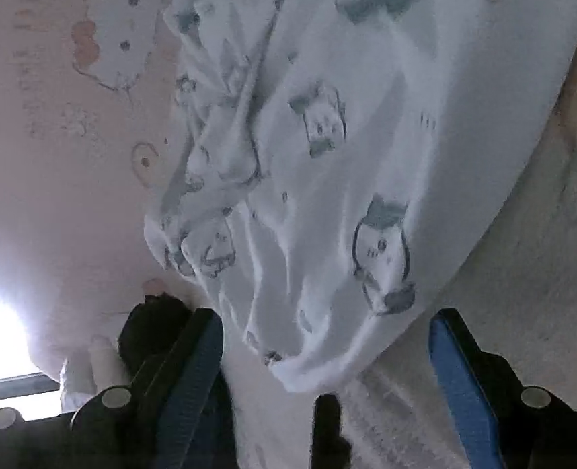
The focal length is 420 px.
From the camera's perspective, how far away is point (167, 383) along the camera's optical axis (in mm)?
84

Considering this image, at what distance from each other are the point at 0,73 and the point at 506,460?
27.80 inches

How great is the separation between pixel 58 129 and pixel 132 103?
0.145 meters

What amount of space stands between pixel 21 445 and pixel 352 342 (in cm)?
12.3

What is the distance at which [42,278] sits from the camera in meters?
0.690

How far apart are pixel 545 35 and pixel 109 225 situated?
666 millimetres

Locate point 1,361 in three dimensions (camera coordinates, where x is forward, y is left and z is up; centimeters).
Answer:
(107.4, 95.4, -43.5)

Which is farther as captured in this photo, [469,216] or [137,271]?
[137,271]

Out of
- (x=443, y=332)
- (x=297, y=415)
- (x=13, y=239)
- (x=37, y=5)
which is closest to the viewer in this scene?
(x=443, y=332)

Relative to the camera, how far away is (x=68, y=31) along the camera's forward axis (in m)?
0.475

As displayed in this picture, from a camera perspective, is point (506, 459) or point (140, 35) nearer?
point (506, 459)

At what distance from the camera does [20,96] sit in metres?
0.509

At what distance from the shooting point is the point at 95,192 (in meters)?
0.604

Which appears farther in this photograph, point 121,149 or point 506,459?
point 121,149

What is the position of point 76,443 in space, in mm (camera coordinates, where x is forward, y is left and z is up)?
(63, 41, -40)

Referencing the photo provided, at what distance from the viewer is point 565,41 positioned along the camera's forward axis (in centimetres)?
8.2

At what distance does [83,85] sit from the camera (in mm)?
513

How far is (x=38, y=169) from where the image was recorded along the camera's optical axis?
0.573 metres

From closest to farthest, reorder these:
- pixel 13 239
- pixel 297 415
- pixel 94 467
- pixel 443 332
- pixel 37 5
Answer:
pixel 94 467
pixel 443 332
pixel 297 415
pixel 37 5
pixel 13 239

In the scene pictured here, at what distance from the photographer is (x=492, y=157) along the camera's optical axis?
0.352 feet

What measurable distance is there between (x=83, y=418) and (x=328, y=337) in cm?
10.9

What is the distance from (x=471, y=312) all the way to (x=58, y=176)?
63.4 centimetres

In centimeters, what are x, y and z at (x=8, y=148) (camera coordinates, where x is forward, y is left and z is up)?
(54.5, 45.7, 12.5)
